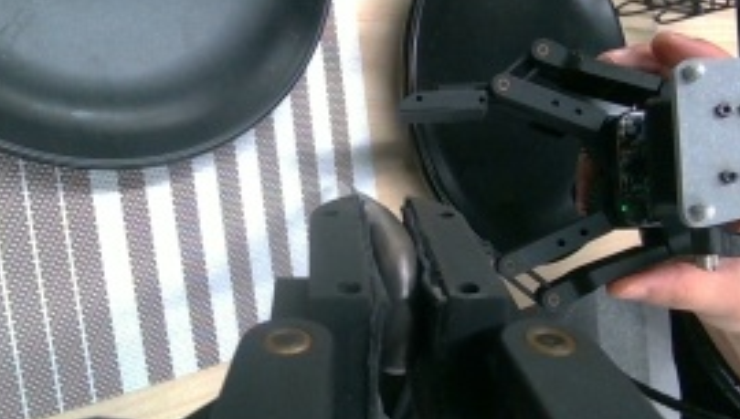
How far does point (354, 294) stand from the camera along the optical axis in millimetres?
82

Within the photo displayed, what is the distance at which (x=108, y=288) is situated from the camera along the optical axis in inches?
9.52

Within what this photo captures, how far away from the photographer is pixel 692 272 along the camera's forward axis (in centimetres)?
27.6

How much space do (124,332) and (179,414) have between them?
1.85 inches

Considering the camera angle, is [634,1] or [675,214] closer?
[675,214]

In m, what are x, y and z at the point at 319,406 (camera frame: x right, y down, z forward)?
(-0.005, 0.020, 0.060)

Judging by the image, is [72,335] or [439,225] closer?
[439,225]

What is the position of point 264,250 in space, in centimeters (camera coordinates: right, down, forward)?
(-5.2, 2.0, 28.9)

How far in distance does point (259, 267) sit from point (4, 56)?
0.141 meters

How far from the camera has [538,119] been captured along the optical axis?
0.266m

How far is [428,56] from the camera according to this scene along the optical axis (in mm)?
325

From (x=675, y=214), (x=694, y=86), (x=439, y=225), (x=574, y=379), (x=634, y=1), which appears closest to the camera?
(x=574, y=379)

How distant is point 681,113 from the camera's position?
0.219 meters

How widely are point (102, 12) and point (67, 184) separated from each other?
0.235 feet

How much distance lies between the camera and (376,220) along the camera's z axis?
9.9cm

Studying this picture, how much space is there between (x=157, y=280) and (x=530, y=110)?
0.179m

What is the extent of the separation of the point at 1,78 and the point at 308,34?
130 millimetres

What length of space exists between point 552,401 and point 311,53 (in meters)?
0.233

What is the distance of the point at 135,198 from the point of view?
0.249 metres

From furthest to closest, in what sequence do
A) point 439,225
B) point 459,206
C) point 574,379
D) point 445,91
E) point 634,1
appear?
1. point 634,1
2. point 459,206
3. point 445,91
4. point 439,225
5. point 574,379

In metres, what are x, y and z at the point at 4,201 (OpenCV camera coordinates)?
(-0.140, -0.003, 0.216)

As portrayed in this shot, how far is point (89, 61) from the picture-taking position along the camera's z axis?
22.8 cm

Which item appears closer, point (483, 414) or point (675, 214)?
point (483, 414)
